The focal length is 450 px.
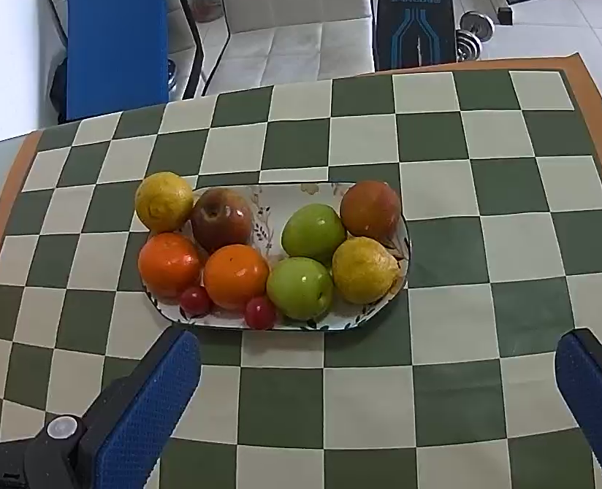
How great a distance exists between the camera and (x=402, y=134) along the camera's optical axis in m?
0.497

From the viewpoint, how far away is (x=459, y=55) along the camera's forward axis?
1417 millimetres

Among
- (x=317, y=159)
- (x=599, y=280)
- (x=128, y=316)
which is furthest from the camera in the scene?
(x=317, y=159)

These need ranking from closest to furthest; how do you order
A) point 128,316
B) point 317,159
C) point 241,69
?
point 128,316
point 317,159
point 241,69

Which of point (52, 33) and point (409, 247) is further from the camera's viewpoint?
point (52, 33)

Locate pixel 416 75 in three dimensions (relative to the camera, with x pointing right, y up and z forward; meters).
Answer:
(0.145, 0.218, 0.538)

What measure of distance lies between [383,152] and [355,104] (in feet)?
0.282

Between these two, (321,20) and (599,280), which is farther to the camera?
(321,20)

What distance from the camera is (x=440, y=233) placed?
43.3 centimetres

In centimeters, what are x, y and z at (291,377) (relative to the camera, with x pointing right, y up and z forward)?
(-1.1, -12.1, 39.7)

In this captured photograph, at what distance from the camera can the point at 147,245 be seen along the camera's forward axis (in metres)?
0.425

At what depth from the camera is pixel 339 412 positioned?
37.5 centimetres

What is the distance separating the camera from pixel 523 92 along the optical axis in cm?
49.5

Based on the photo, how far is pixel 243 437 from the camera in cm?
38.0

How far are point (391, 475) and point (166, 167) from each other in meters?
0.429

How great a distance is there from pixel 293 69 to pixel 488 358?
85.9cm

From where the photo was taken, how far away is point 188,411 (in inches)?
15.76

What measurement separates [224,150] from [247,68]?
1.996 ft

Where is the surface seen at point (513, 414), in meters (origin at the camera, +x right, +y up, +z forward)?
(0.176, -0.152, 0.339)

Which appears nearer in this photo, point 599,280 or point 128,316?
point 599,280

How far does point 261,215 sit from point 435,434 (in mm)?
275

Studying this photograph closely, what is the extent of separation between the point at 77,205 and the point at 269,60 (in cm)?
68.5

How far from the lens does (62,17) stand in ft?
3.438
